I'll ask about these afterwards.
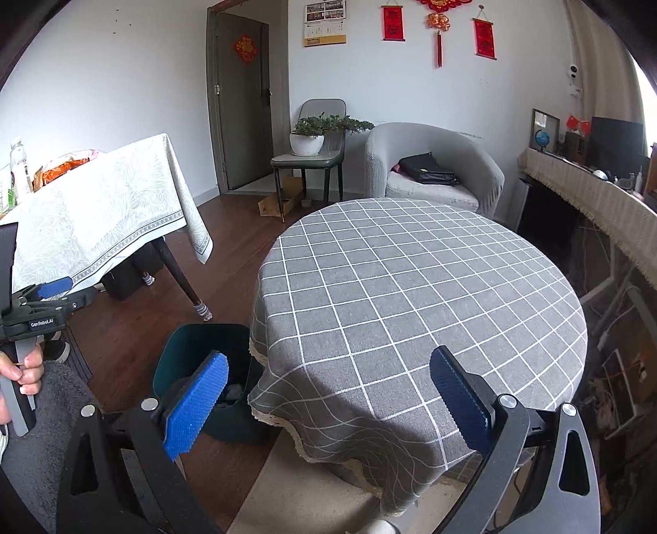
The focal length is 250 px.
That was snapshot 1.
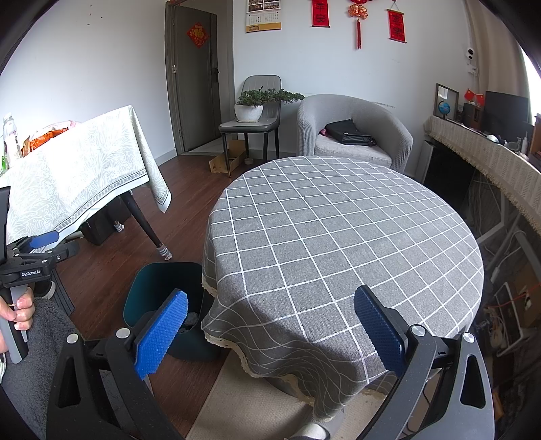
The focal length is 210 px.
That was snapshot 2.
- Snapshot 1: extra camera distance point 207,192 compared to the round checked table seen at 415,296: 74.9in.
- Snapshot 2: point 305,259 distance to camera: 9.3in.
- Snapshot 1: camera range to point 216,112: 73.4in.
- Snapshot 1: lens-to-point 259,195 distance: 86.7in.
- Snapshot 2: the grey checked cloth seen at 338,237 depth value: 10.4in.
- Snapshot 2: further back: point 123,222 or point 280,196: Point 123,222.
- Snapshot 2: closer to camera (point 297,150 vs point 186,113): Point 297,150.
